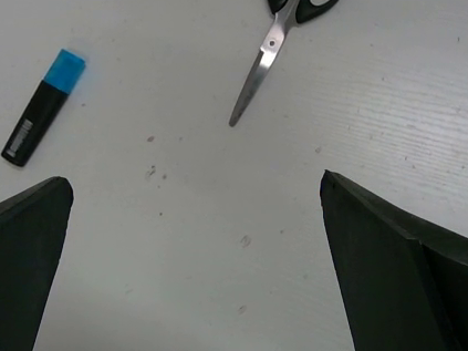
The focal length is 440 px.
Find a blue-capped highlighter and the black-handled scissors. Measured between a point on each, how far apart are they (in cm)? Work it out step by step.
Blue-capped highlighter: pixel (61, 78), depth ≈ 36.6 cm
Black-handled scissors: pixel (292, 8), depth ≈ 34.6 cm
Difference across the image ≈ 19.7 cm
Depth difference = 36.6 - 34.6 = 2.0 cm
Straight-line distance = √(difference across the image² + depth difference²) = √(19.7² + 2.0²) = 19.8 cm
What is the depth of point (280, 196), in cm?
31.4
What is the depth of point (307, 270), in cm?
29.8
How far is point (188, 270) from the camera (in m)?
0.315
